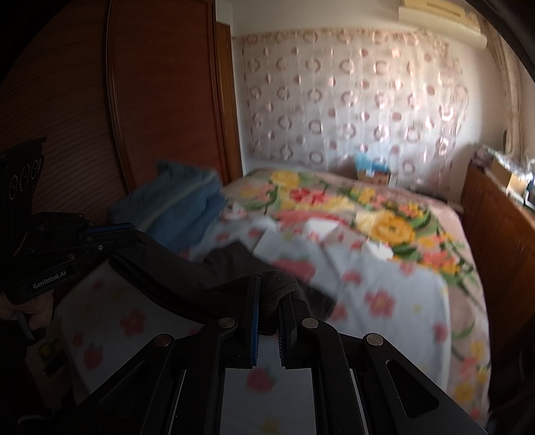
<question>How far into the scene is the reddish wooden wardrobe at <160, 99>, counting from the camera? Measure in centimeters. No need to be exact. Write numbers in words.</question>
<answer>eighty centimetres</answer>
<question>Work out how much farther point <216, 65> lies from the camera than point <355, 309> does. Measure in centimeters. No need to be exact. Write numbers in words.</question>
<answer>seventy-nine centimetres</answer>
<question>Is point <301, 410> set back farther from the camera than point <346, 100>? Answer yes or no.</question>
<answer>no</answer>
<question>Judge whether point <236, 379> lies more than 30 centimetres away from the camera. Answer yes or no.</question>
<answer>no</answer>
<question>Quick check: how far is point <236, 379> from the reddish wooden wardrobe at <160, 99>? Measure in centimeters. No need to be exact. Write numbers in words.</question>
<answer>one hundred seven centimetres</answer>
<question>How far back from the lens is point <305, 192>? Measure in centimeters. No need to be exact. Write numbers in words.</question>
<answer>one hundred twenty-two centimetres</answer>
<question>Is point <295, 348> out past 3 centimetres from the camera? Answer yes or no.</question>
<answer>yes</answer>
